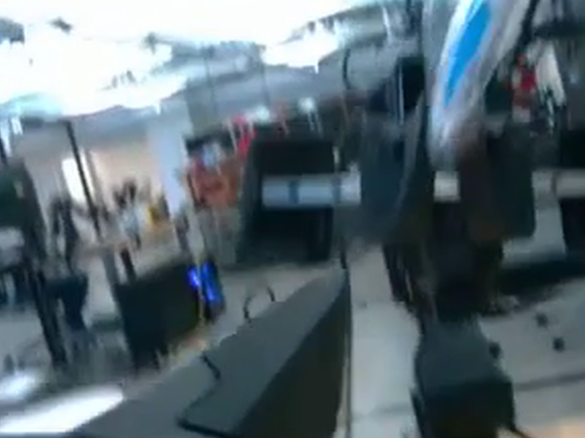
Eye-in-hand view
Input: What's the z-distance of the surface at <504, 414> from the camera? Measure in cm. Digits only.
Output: 54.6
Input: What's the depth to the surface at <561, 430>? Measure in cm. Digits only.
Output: 60.9
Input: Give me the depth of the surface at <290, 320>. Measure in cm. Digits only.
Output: 8.7
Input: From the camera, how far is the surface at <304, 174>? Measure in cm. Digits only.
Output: 30.5
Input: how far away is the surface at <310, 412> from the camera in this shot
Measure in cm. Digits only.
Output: 8.6
